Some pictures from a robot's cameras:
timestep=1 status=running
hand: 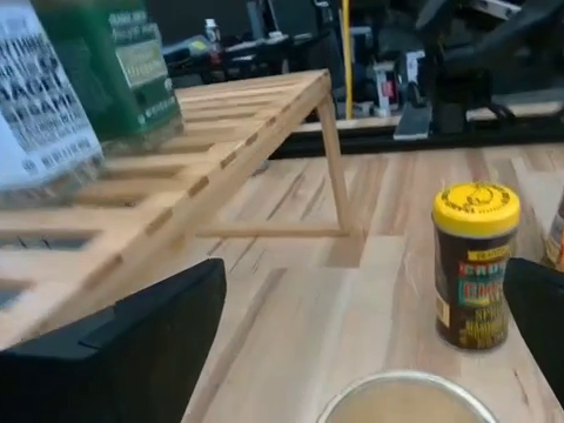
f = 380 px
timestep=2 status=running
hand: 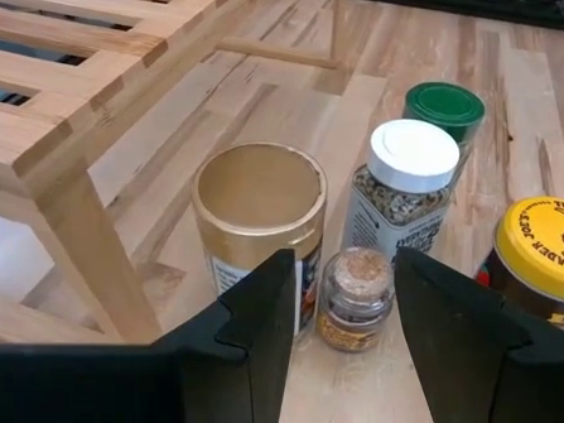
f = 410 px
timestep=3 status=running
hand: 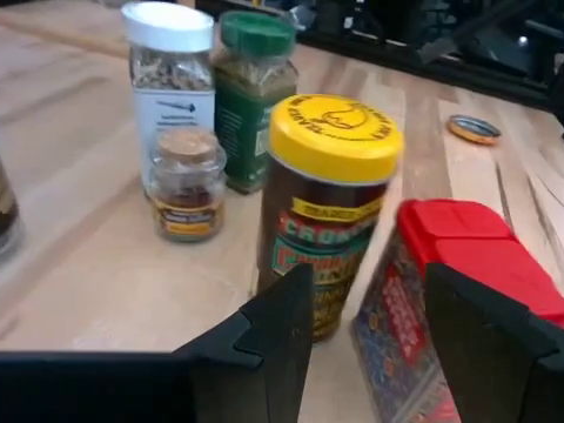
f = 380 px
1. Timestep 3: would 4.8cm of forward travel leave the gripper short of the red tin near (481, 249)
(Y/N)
N
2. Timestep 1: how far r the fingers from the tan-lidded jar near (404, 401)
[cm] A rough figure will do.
5
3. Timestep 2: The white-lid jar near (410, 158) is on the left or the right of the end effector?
right
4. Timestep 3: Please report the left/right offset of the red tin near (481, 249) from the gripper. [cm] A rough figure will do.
right 5
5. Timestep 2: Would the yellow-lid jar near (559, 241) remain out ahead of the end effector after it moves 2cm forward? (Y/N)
Y
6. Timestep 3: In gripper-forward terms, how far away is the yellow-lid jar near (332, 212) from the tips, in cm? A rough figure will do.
4
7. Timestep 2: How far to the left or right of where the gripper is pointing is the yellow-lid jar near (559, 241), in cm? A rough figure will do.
right 9
